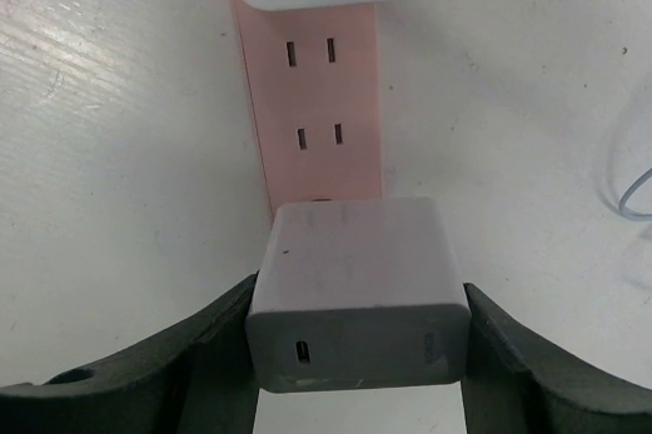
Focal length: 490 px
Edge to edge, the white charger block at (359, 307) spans 5.1 centimetres.
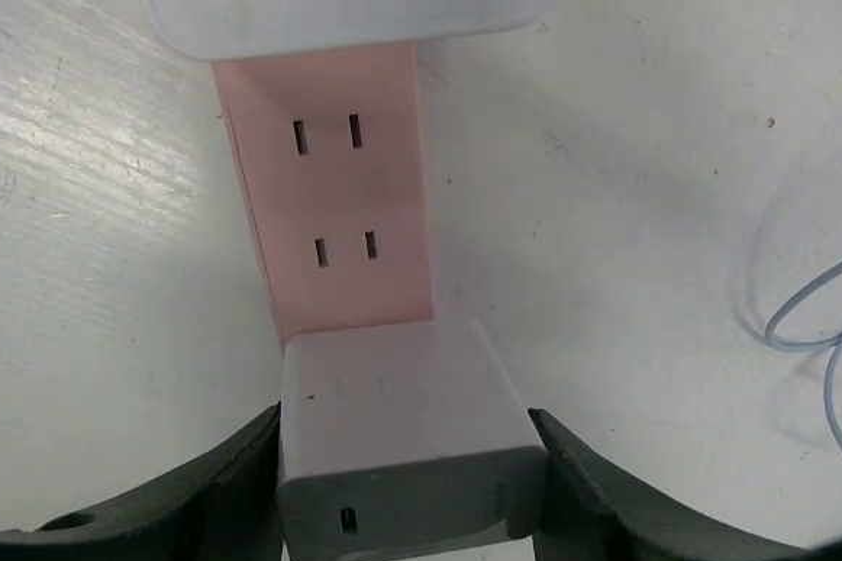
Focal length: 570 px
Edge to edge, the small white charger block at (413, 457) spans 5.1 centimetres.
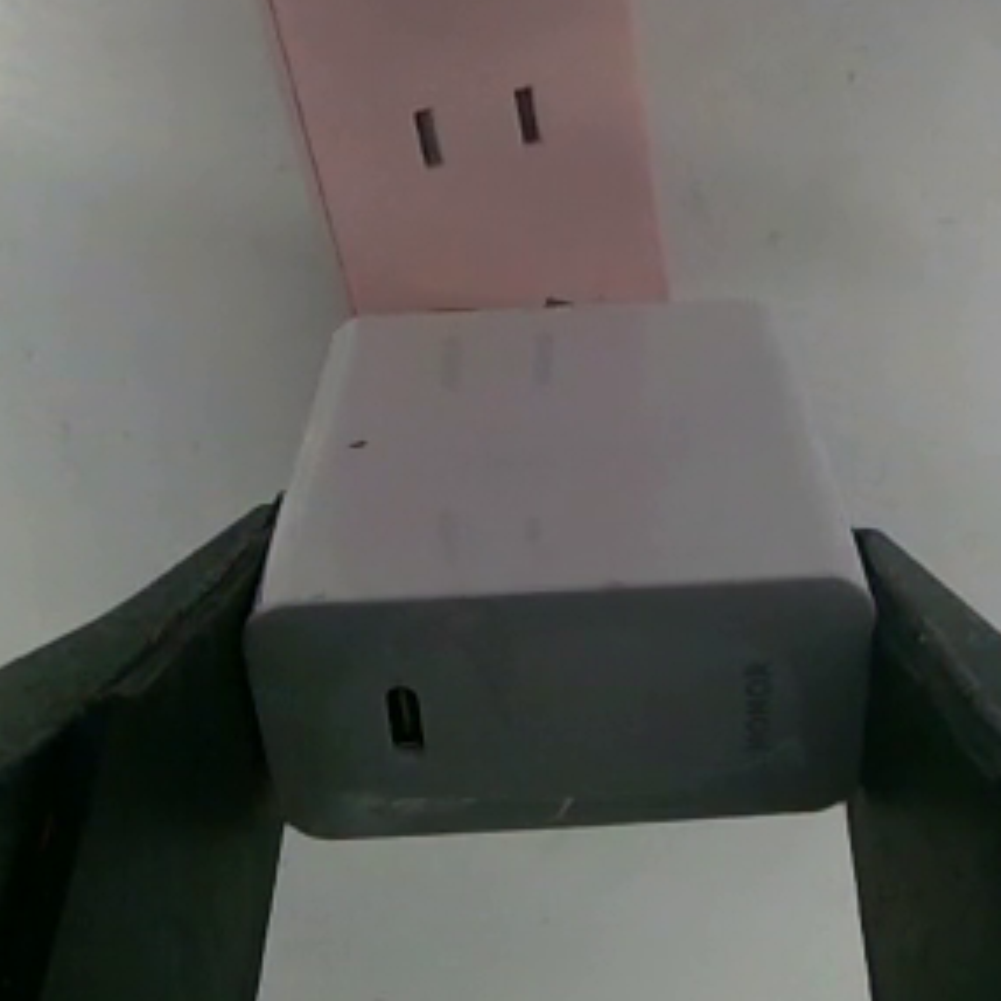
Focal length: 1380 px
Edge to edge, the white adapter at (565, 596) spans 5.1 centimetres.
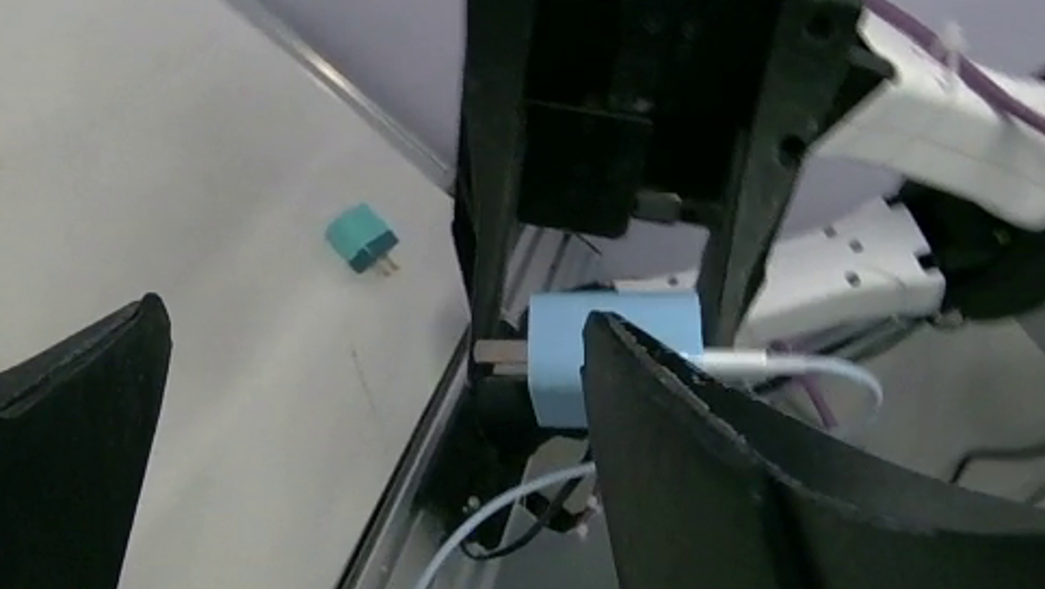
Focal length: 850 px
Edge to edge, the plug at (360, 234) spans 4.6 centimetres.
